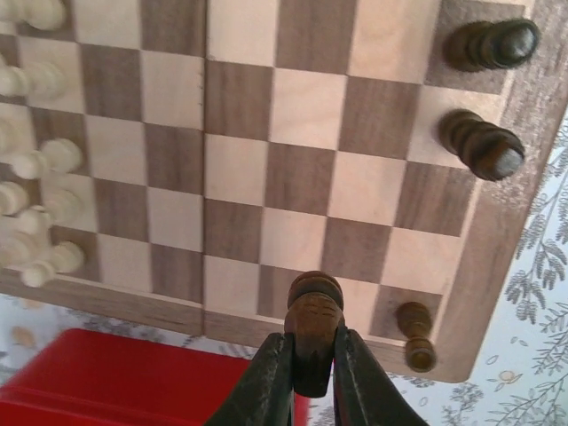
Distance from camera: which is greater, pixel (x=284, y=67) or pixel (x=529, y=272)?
pixel (x=529, y=272)
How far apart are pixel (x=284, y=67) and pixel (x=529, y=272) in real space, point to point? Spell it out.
six inches
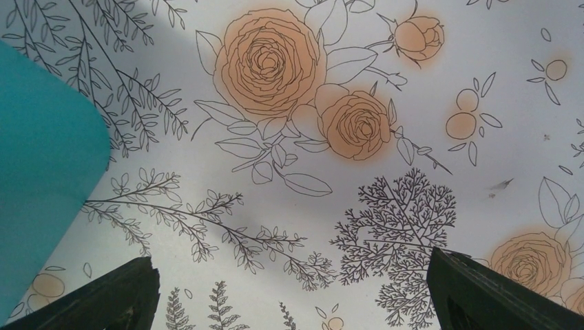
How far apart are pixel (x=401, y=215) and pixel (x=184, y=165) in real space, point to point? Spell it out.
four inches
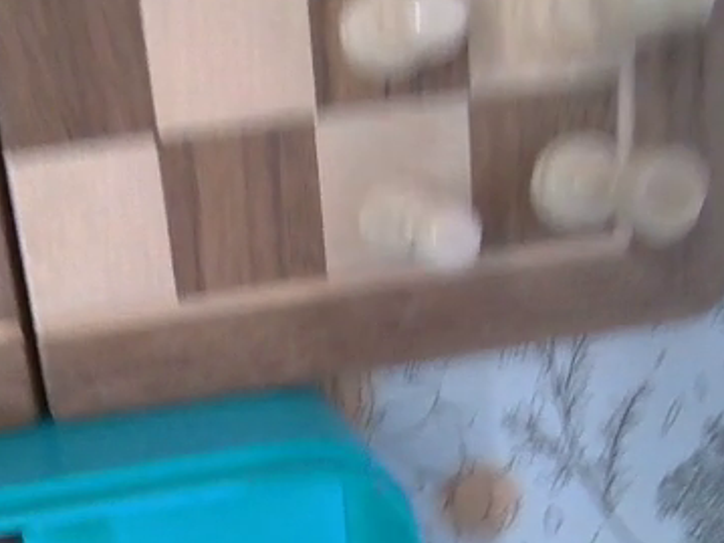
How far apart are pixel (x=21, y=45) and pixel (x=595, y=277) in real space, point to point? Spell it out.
five inches
